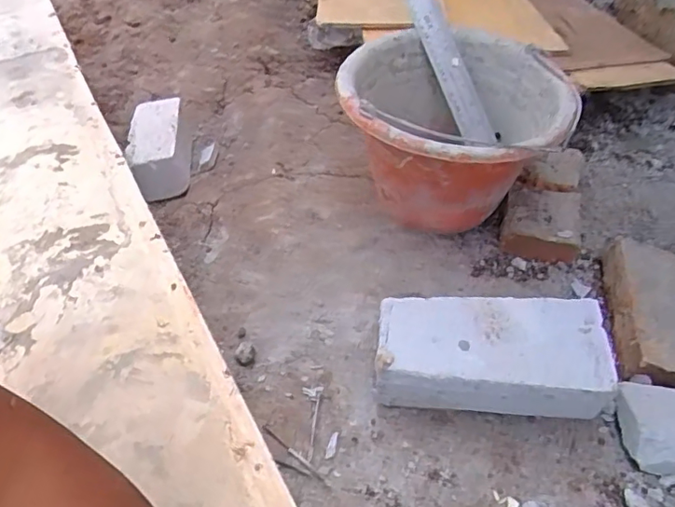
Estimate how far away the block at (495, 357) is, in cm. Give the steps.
Edges: (374, 359), (615, 362)
True size ≈ 22.4 cm
Size in the image = √((615 - 374)² + (362 - 359)²) = 241 px
Focal length ≈ 560 px
Depth = focal length × true size / size in the image = 560 × 22.4 / 241 = 52.0 cm
